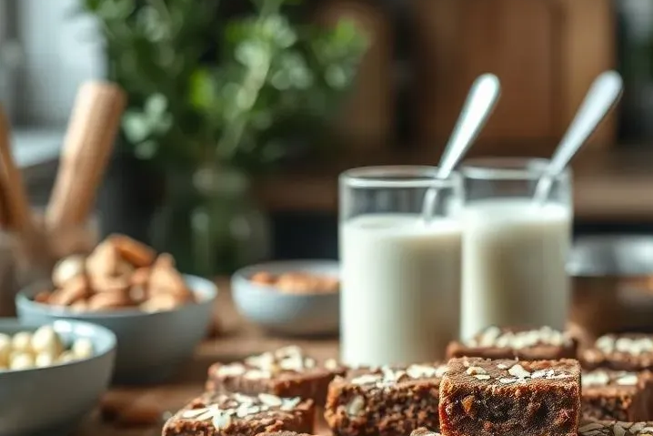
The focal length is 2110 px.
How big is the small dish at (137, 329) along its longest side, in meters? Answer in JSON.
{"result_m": 0.11}
